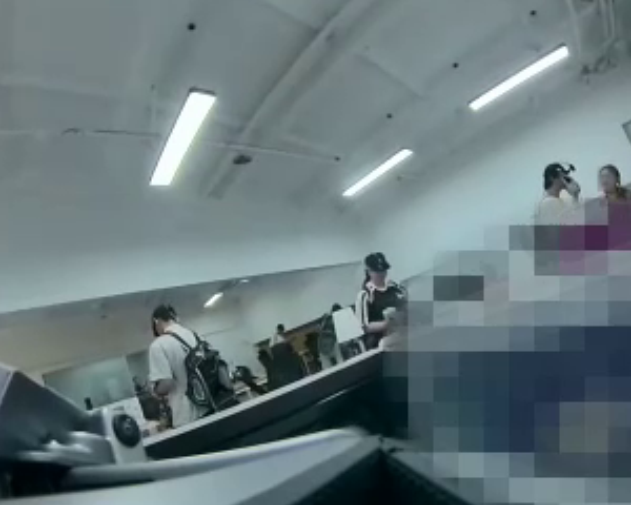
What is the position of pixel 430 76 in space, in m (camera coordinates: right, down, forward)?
(1.269, -2.119, 3.378)

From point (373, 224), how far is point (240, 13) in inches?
148.52

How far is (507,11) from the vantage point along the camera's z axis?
248.5 centimetres

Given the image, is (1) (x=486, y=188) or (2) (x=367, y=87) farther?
(1) (x=486, y=188)

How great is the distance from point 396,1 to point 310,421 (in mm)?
3150

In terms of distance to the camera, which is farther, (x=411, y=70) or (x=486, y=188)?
(x=486, y=188)

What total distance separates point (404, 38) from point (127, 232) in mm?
3785

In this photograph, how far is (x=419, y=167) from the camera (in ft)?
16.041

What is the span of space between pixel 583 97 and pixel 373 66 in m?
2.792

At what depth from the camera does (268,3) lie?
243.2 centimetres

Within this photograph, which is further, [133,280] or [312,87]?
[133,280]

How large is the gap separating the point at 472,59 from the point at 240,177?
10.728 ft

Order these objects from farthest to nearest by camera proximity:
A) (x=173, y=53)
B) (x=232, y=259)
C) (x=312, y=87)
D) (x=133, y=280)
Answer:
(x=232, y=259), (x=133, y=280), (x=312, y=87), (x=173, y=53)

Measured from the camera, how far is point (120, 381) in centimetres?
380.0

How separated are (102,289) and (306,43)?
3421 millimetres

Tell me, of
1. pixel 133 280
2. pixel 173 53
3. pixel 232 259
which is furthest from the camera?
pixel 232 259

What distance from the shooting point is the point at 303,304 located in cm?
521.6

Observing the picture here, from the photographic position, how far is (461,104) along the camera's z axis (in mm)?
3799

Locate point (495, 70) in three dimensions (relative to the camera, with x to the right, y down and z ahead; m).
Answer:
(2.087, -2.313, 3.248)

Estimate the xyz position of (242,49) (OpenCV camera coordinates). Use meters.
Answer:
(-0.738, -1.908, 2.819)

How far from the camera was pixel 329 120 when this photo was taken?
12.708 ft

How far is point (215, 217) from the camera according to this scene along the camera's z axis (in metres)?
4.401

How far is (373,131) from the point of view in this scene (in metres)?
4.184
